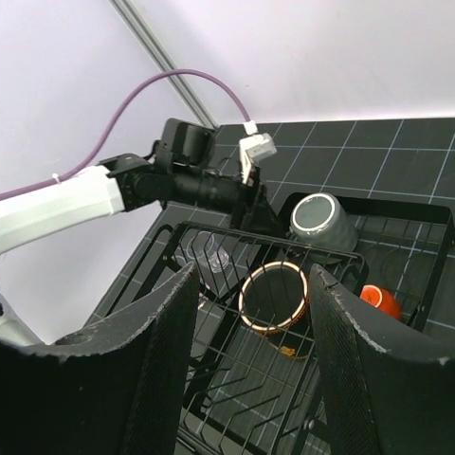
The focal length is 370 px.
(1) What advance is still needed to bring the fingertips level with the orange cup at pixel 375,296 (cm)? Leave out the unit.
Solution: 16.2
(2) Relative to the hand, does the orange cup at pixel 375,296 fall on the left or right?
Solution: right
